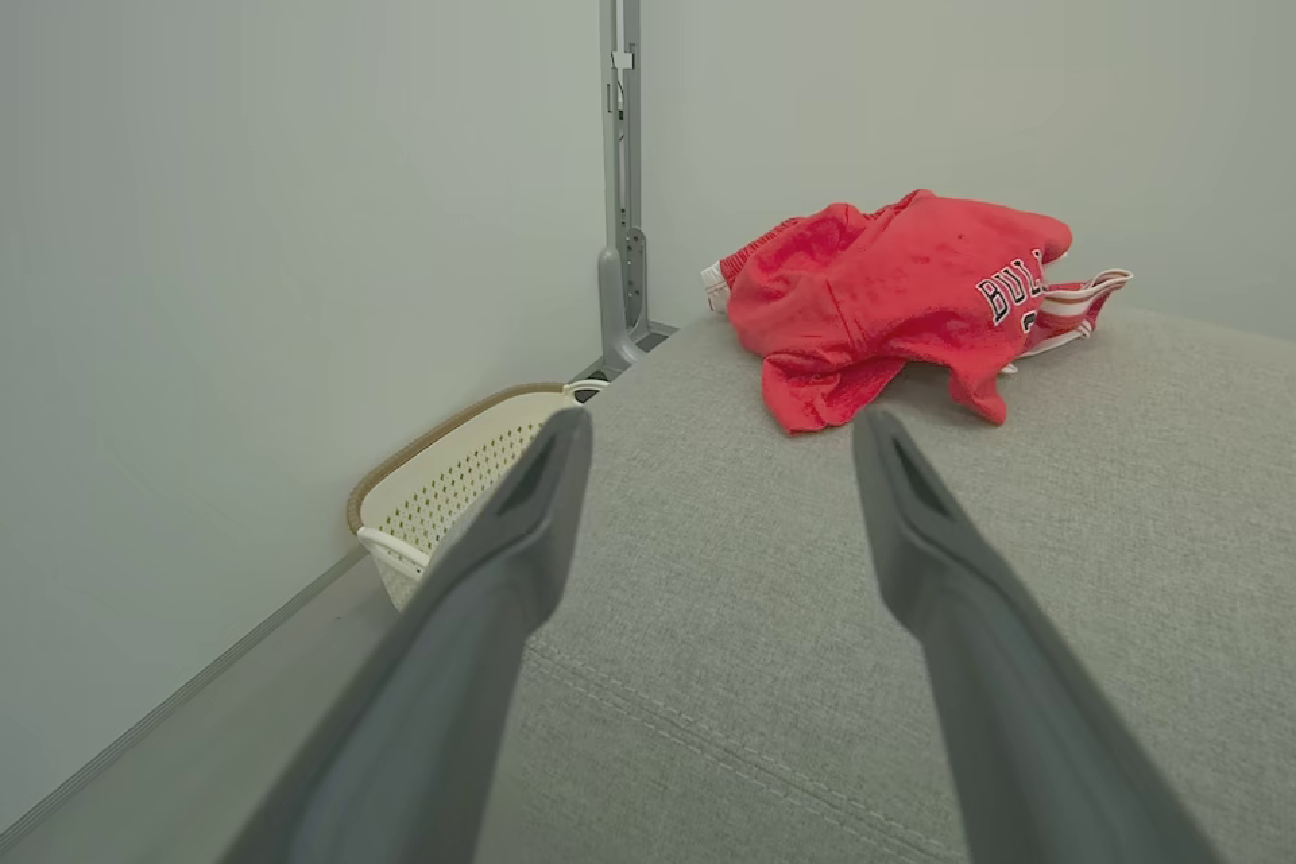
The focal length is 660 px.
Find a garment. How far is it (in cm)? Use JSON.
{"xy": [863, 291], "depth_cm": 37.0}
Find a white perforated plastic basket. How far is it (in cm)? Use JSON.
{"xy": [414, 494], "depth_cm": 67.6}
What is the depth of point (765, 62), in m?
0.86
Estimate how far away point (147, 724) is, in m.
0.51
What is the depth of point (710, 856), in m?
0.22
